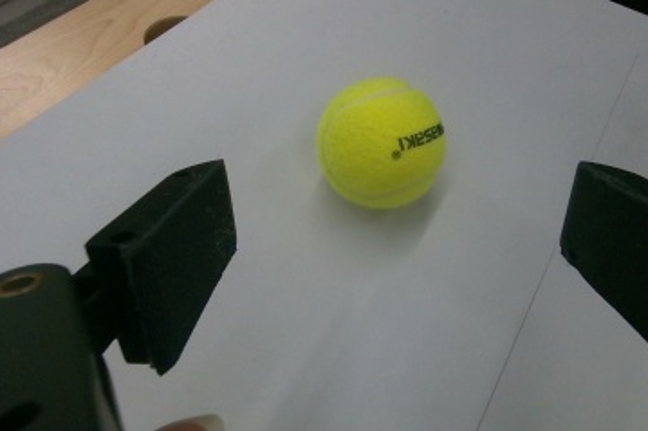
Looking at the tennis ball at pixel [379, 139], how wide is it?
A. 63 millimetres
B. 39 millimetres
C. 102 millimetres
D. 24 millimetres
A

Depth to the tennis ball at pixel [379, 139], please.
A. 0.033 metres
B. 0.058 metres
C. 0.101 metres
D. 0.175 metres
D

